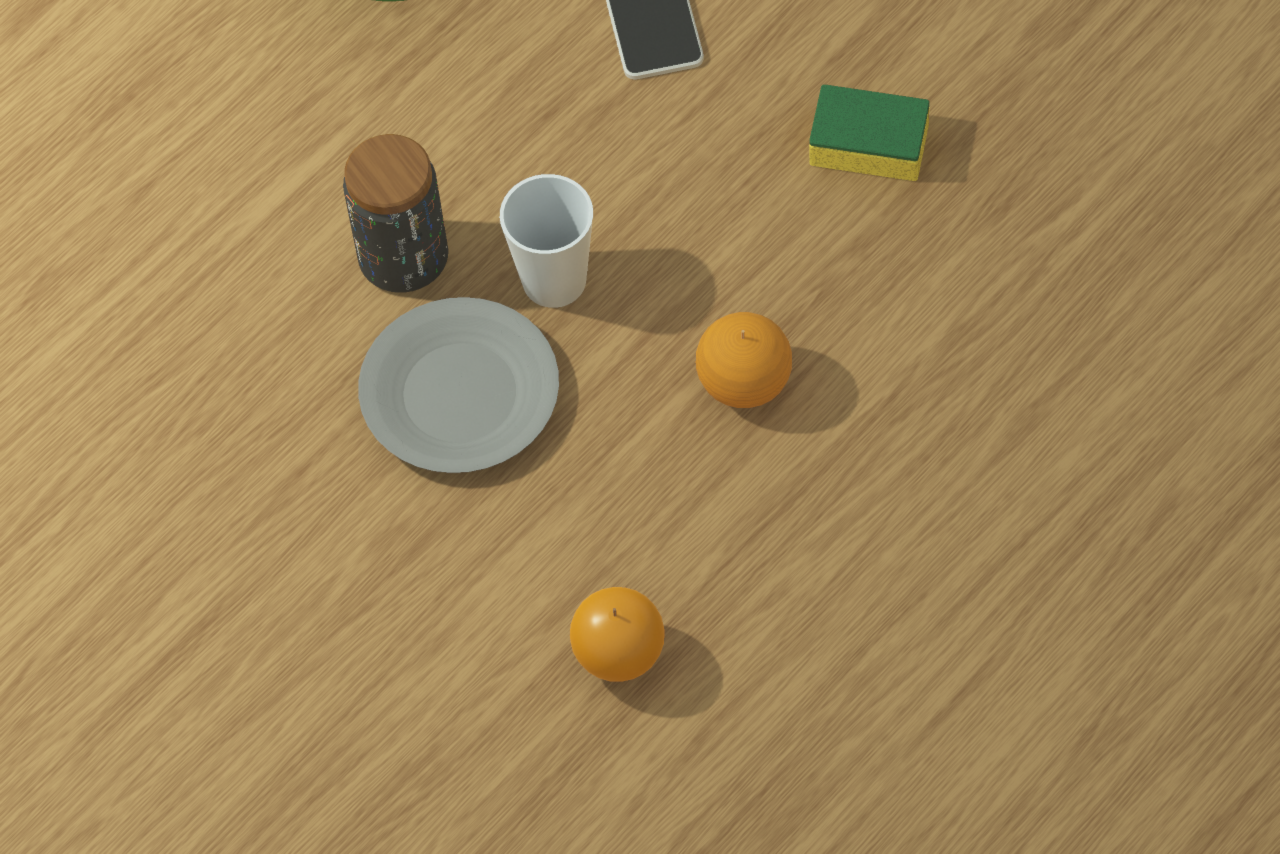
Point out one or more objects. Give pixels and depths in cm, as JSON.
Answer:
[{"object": "cup", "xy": [549, 237], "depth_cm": 319.1}, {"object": "sponge", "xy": [869, 132], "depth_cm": 321.3}]

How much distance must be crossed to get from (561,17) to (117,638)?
2.233ft

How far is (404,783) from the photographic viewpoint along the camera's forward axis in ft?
9.800

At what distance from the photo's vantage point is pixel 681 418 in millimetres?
3132

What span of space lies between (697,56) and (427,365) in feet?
1.216

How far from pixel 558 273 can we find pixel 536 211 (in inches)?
2.49

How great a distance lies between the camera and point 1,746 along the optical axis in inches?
118.78

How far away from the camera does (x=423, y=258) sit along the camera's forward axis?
3160mm

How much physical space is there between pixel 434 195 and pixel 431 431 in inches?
7.53

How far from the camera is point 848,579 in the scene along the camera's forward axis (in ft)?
10.025

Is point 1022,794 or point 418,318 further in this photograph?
point 418,318

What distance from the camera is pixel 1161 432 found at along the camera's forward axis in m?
3.107

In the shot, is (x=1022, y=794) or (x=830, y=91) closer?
(x=1022, y=794)

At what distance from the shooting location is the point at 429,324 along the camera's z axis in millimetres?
3170

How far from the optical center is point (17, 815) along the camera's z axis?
2.988m

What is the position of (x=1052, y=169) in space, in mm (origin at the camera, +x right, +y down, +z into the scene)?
(345, -215, 3232)

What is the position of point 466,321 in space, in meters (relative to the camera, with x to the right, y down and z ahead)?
(-0.142, -0.087, 3.172)

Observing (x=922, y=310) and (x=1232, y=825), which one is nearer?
(x=1232, y=825)
